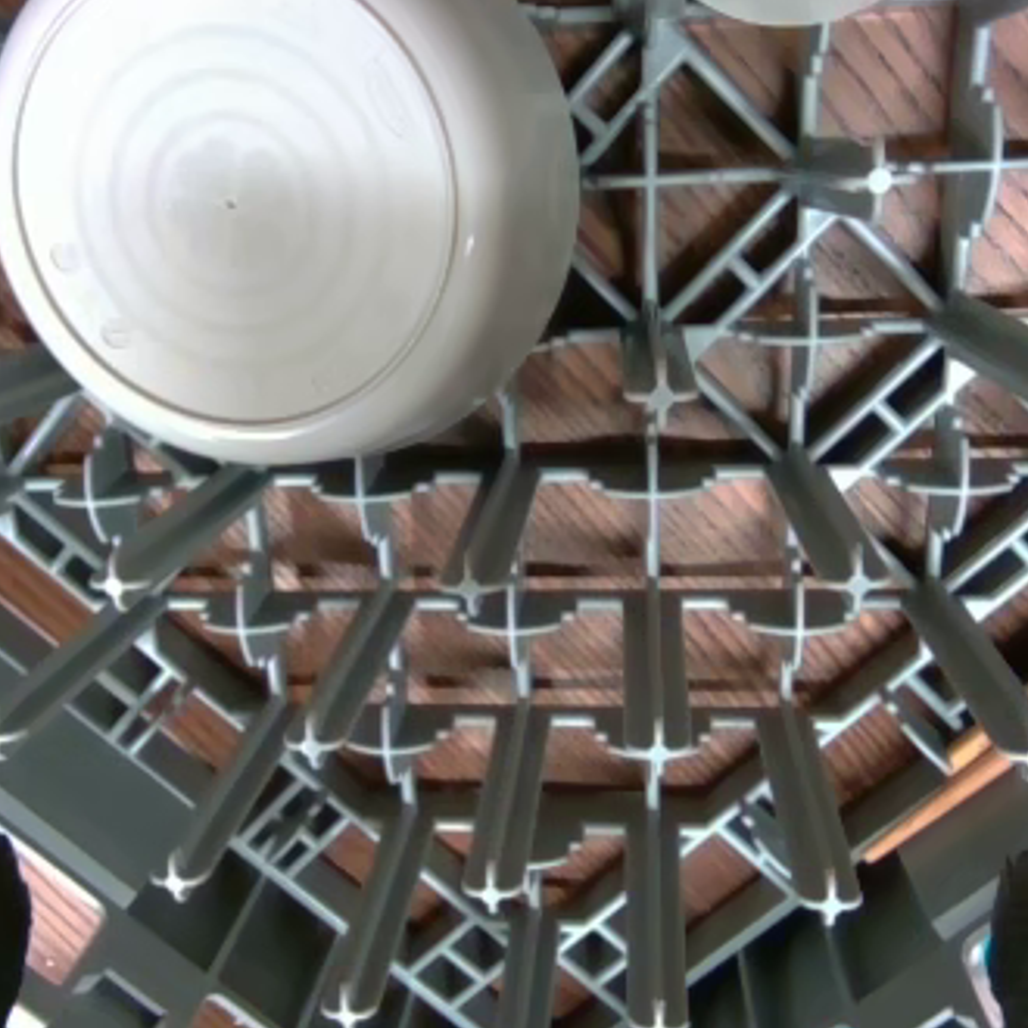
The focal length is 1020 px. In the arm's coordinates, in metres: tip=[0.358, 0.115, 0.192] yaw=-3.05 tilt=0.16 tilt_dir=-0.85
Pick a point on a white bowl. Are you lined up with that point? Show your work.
White bowl: at (285, 166)
Going straight down, the gripper lands at: (578, 432)
Error right in the picture ≈ -0.049 m
Error up in the picture ≈ 0.066 m
Picture right, in the arm's axes = (cos(yaw), sin(yaw)) = (cos(-3.05), sin(-3.05)) = (-0.996, -0.091)
Picture up, in the arm's axes = (-sin(yaw), cos(yaw)) = (0.091, -0.996)
Move = error right × picture right + error up × picture up = -0.049 × (-0.996, -0.091) + 0.066 × (0.091, -0.996) = (0.055, -0.061) m
Goal = tip + move = (0.358, 0.115) + (0.055, -0.061) = (0.413, 0.054) m
Distance to move = √(0.055² + (-0.061)²) = 0.082 m
Lined up (within 0.02 m)? 0.082 ≥ 0.02, so no
